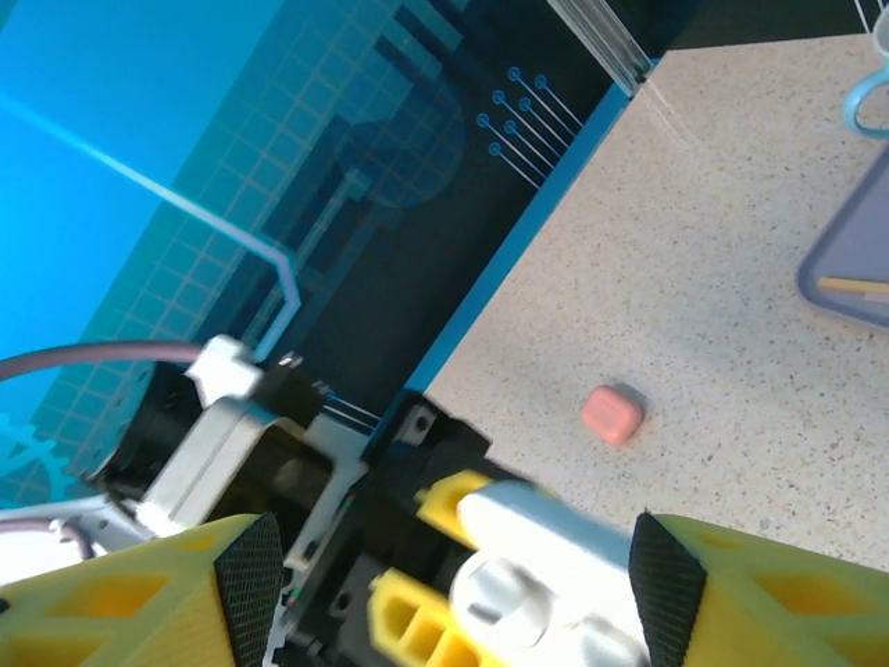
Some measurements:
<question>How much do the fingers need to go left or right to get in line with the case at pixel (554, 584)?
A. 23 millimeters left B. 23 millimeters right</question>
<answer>B</answer>
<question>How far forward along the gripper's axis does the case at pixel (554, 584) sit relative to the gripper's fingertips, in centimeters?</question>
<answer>1.7 centimeters.</answer>
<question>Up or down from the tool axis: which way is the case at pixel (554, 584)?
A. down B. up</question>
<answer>A</answer>
